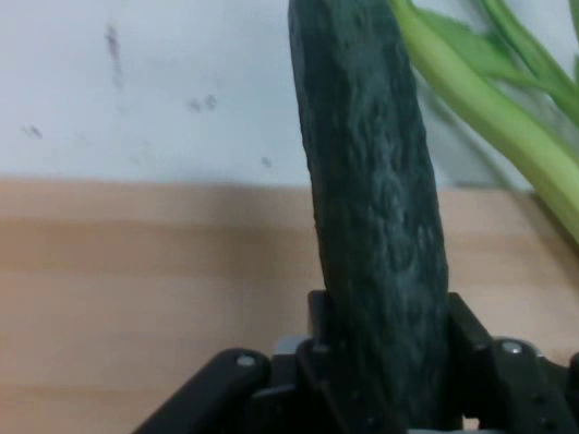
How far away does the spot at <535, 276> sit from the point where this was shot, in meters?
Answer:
Roughly 0.284 m.
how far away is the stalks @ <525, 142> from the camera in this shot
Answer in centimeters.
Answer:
Roughly 28.6 cm.
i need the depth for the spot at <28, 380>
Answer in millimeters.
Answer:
Roughly 271 mm.
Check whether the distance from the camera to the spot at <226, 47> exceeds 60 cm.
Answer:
No.
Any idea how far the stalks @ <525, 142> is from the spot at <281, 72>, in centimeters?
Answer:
Roughly 12.2 cm.
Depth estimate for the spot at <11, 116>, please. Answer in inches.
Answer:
Roughly 12.6 in.
